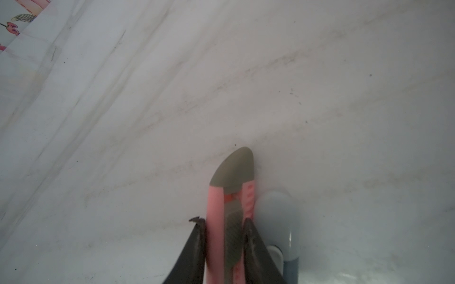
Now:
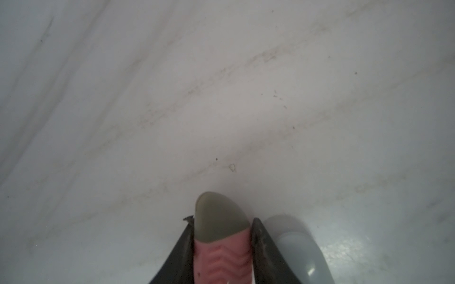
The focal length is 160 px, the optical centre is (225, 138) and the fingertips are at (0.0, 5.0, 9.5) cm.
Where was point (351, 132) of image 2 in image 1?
[361, 129]
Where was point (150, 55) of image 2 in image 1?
[190, 58]
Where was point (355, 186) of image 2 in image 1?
[363, 181]
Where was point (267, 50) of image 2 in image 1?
[287, 54]
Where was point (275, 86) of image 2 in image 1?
[292, 85]
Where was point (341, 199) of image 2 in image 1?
[348, 192]
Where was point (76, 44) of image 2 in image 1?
[138, 49]
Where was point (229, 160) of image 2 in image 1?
[246, 146]
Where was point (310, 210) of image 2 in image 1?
[317, 199]
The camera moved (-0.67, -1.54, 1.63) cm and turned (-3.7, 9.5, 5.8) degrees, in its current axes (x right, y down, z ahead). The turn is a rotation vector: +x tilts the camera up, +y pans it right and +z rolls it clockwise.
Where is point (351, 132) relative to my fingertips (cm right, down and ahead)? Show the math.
In image 1: (361, 129)
Lens distortion: small
Corrected for the turn = (361, 129) rotated by (3.7, -9.5, -5.8) degrees = (320, 109)
Shift in x = 320 - 351 = -31 px
Pixels from centre = 320 - 225 = 95 px
Depth = (focal length × move right - pixels from centre × move ahead) / shift = (160 × (-0.67) - 95 × 1.63) / (-31) = (-107.2 - 154.85) / (-31) = -262.05 / (-31) = 8.5 cm
Right of the camera = (x - centre x) × depth / focal length = (351 - 225) × 8.5 / 160 = 6.7 cm
Down from the camera = (y - centre y) × depth / focal length = (132 - 138) × 8.5 / 160 = -0.3 cm
Offset = (right, down, depth) - fingertips = (6.7, -0.3, 8.5) - (0.0, 5.0, 9.5) = (6.7, -5.3, -1.0) cm
Between the fingers? no
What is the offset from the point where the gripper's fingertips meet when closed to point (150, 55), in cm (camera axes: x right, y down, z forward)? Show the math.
In image 1: (190, 58)
Lens distortion: small, but non-square pixels can throw off triangulation
Estimated depth ≈ 11.1 cm
Right of the camera ≈ -5.2 cm
Down from the camera ≈ -5.4 cm
Offset = (right, down, depth) - fingertips = (-5.2, -5.4, 11.1) - (0.0, 5.0, 9.5) = (-5.2, -10.4, 1.6) cm
Between the fingers? no
